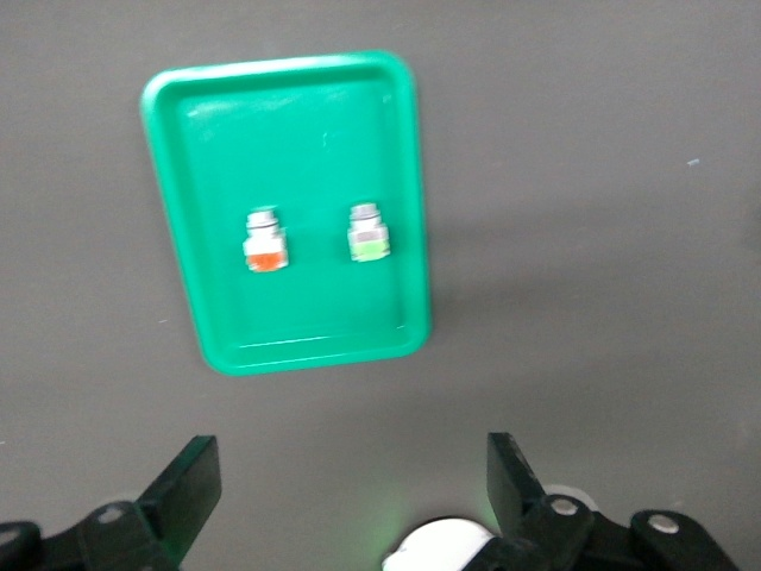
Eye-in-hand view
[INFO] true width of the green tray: 26.8cm
